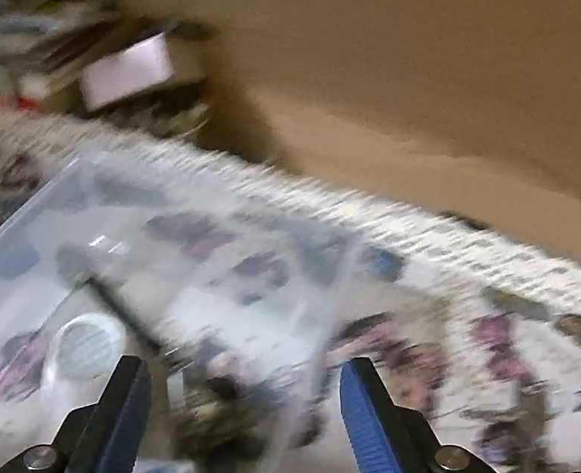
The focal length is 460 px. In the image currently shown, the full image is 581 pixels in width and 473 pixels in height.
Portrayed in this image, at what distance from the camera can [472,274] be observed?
0.999ft

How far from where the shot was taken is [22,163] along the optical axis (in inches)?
12.55

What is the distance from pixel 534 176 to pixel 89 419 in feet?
1.21

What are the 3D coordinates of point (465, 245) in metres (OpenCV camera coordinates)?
(0.122, 0.005, 0.308)

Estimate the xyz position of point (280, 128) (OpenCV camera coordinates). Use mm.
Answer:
(-7, -92, 389)

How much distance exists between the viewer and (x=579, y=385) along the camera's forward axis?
0.809ft

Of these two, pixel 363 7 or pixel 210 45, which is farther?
pixel 210 45

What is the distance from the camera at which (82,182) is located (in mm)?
242

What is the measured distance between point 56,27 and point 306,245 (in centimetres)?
23.1

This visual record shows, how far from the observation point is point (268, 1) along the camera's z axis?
32.3cm

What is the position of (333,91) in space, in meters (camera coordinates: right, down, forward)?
(0.036, -0.115, 0.357)

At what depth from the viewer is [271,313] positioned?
0.26 m

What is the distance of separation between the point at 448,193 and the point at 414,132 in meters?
0.06

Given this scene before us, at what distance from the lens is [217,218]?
0.31 meters

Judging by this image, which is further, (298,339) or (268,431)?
(298,339)

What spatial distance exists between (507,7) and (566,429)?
10.94 inches

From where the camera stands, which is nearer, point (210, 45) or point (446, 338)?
point (446, 338)

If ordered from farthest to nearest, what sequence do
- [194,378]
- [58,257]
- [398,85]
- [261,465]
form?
[398,85]
[58,257]
[194,378]
[261,465]

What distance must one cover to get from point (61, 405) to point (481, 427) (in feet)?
0.70

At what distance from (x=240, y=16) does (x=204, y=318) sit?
235mm

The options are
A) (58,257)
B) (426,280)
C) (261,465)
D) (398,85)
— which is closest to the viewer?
(261,465)

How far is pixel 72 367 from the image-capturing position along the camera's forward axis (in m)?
0.18

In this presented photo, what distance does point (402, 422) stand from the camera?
0.288ft
